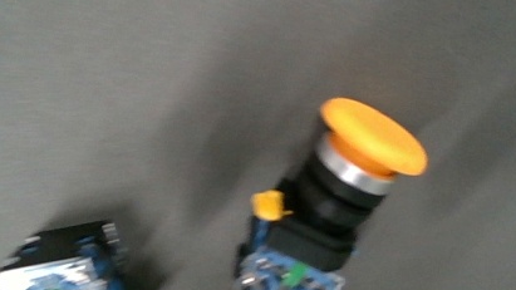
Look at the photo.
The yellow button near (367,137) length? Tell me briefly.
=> Estimated 0.038 m.
